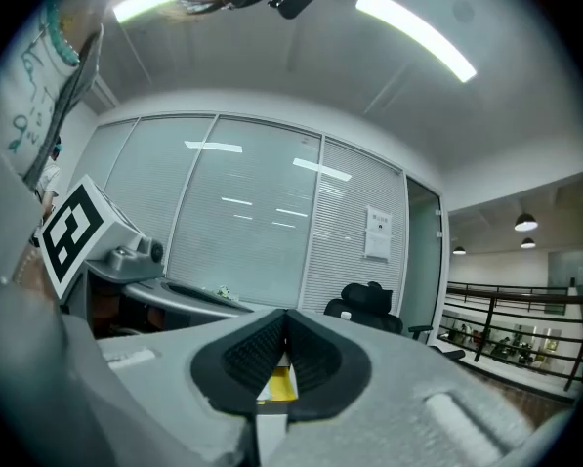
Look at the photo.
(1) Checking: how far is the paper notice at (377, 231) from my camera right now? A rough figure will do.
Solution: 135 cm.
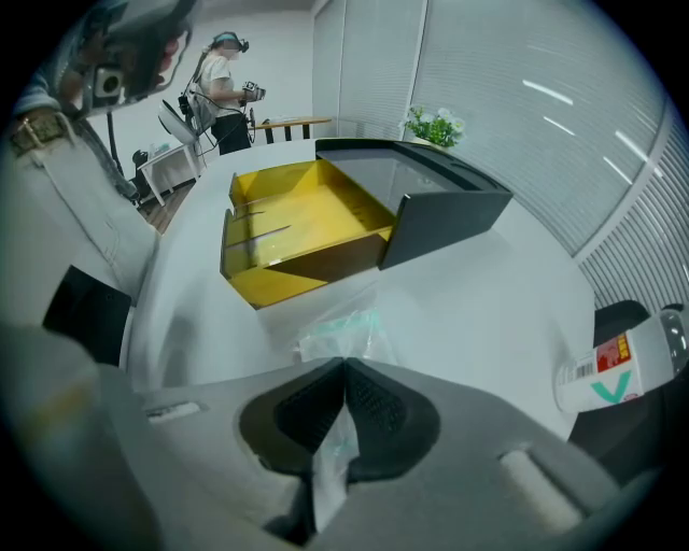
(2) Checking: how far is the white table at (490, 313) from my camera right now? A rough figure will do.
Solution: 14 cm.
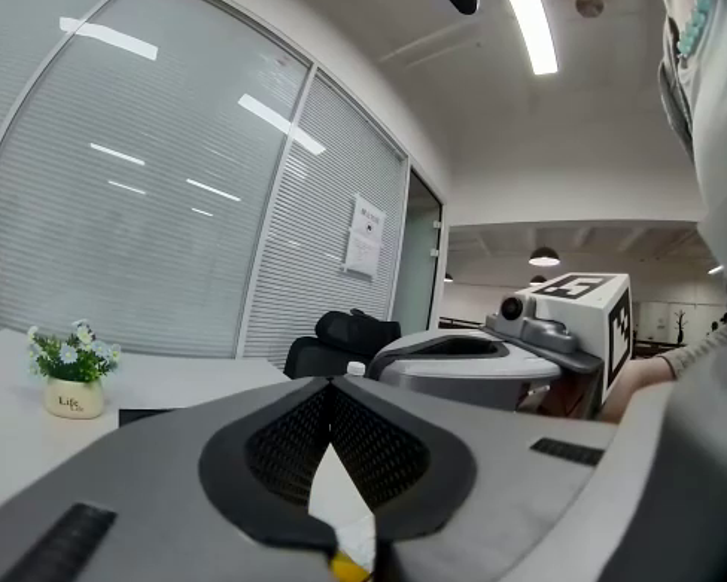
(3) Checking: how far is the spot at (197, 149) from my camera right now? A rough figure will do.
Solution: 62 cm.
